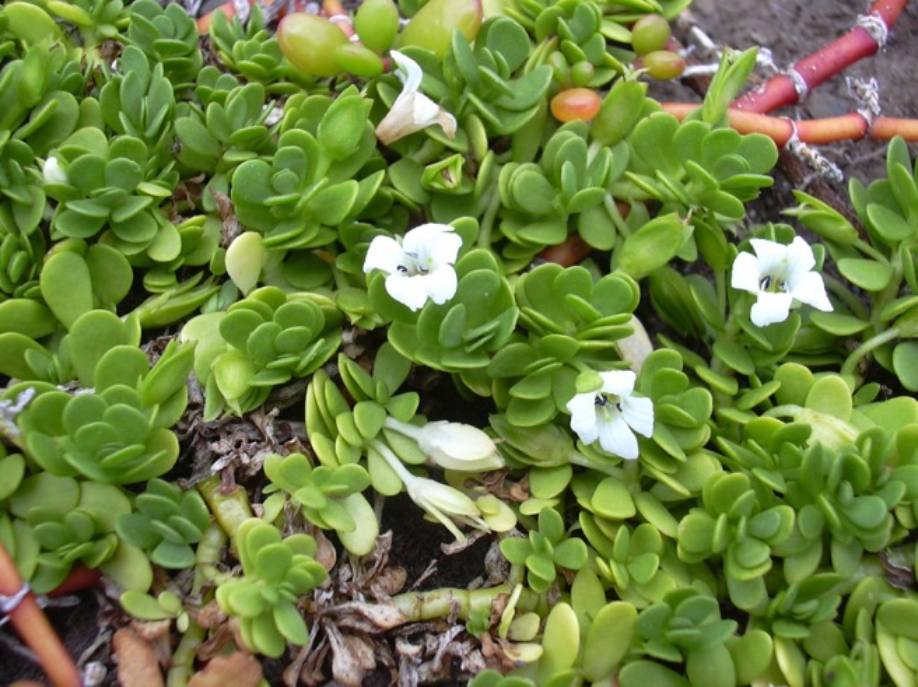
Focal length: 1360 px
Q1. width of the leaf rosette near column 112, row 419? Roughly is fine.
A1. 2 cm.

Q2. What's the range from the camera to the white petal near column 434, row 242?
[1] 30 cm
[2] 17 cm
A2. 2

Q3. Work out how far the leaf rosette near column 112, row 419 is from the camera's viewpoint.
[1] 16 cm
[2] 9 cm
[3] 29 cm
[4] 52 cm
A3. 1

